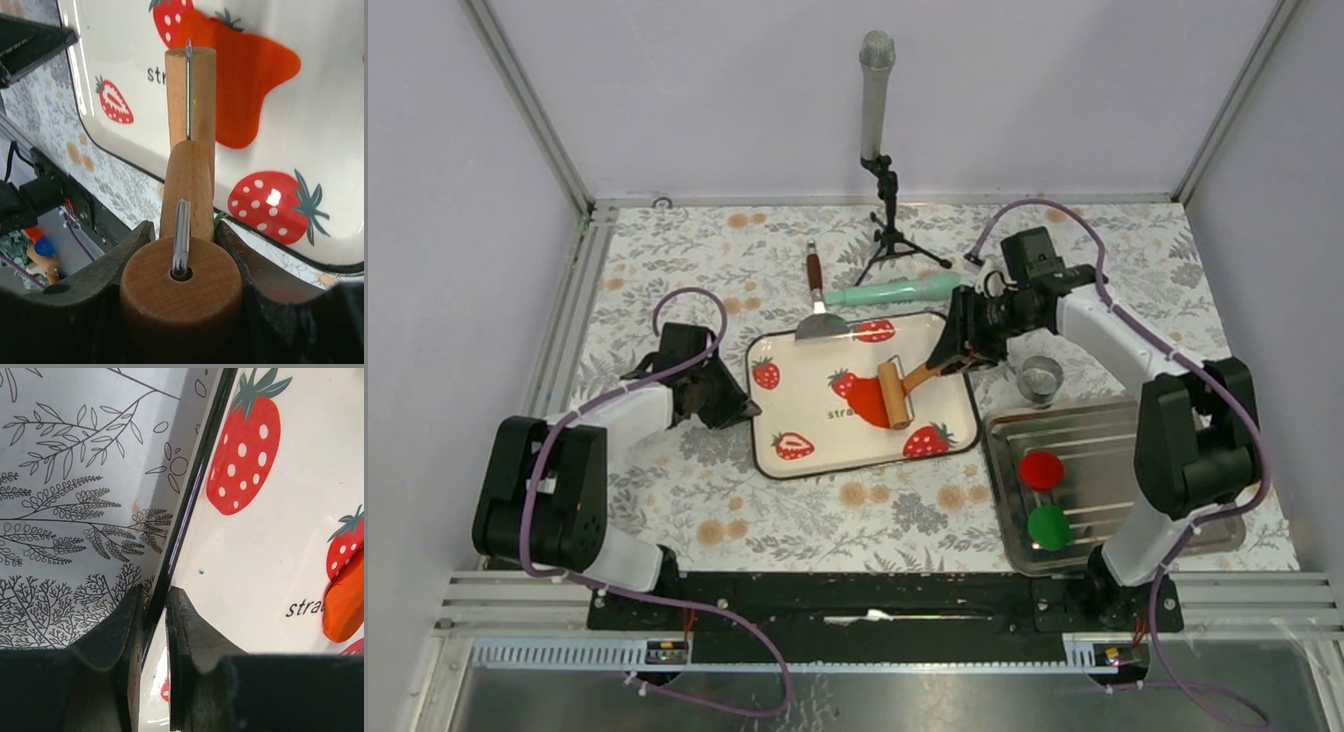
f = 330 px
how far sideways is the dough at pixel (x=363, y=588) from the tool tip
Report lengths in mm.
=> right: 161
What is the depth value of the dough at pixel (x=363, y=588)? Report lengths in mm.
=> 257
